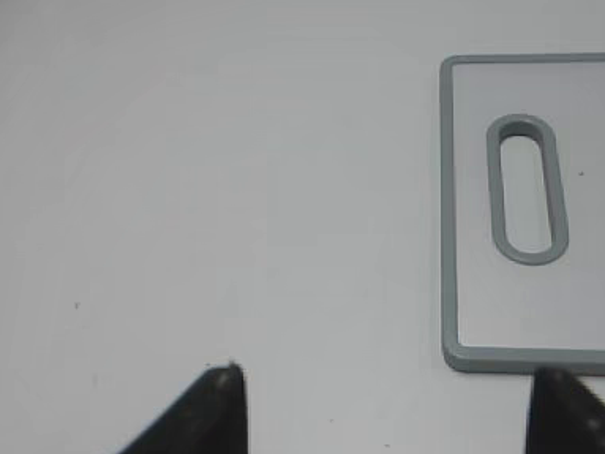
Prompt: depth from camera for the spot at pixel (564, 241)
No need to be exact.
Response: 41 cm, roughly.

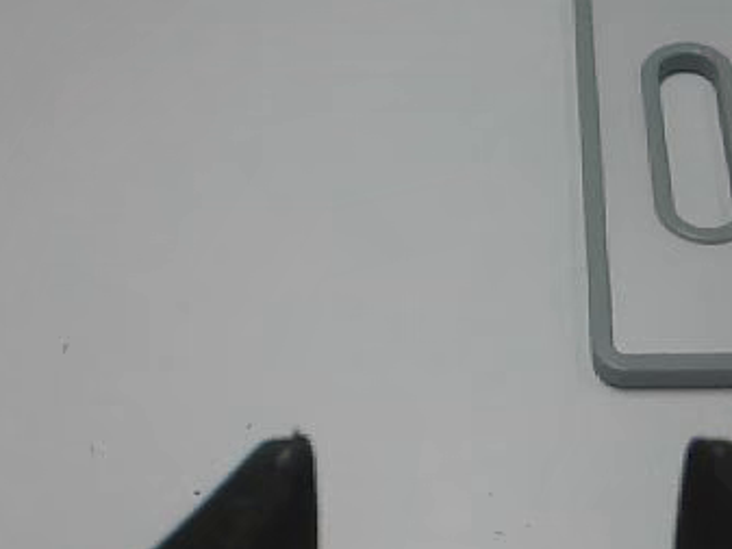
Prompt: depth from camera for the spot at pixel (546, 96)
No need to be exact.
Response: 46 cm, roughly.

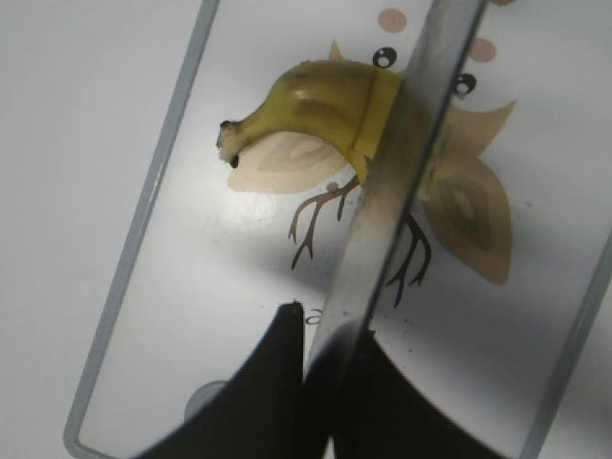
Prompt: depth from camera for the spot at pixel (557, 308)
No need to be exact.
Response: 23 cm, roughly.

